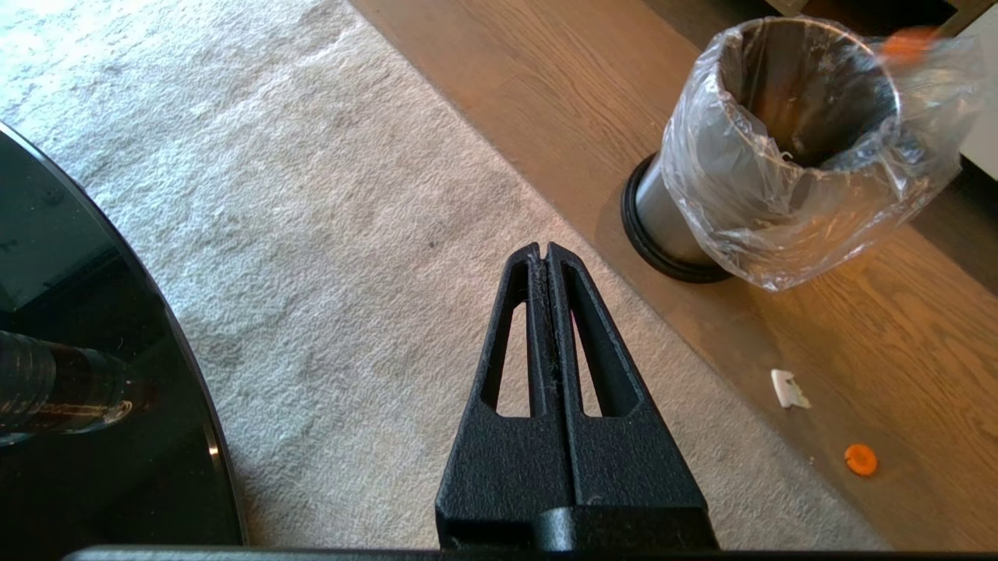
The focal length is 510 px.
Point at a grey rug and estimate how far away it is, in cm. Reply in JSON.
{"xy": [323, 215], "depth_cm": 80.2}
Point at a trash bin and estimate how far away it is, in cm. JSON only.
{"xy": [760, 168], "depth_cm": 50.3}
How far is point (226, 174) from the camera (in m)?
0.82
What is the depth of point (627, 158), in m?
0.86
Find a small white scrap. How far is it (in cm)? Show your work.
Location: (791, 398)
Edge pixels: (774, 369), (796, 406)
Apparent size = sqrt((796 - 774)^2 + (406 - 369)^2) = 43 px
Physical size ≈ 6.0 cm
Depth = focal length * physical size / apparent size = 510 * 6.0 / 43 = 71.2 cm
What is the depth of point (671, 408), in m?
0.73
